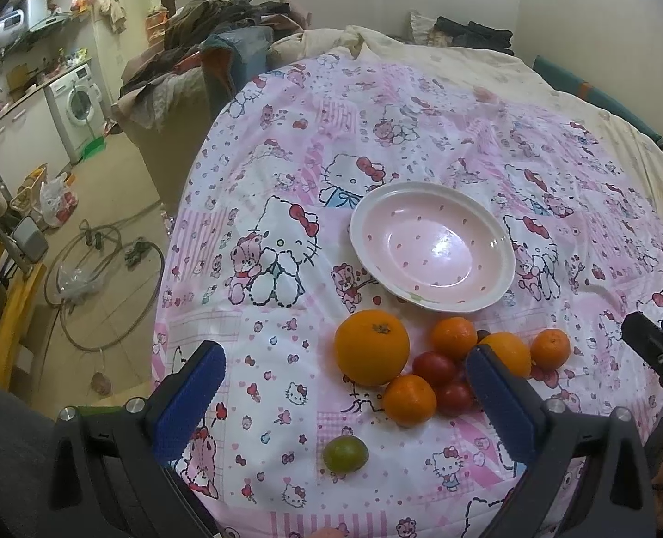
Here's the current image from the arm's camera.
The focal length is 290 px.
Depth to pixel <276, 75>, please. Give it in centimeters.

Close to 46.2 centimeters.

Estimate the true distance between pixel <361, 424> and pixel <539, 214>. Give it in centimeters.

My estimate is 39.9 centimeters.

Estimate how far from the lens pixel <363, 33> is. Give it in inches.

It's about 31.6 inches away.

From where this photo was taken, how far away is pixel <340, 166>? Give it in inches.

It's roughly 15.9 inches from the lens.

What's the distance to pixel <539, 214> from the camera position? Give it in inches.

13.9 inches, roughly.

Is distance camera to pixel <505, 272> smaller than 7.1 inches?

no

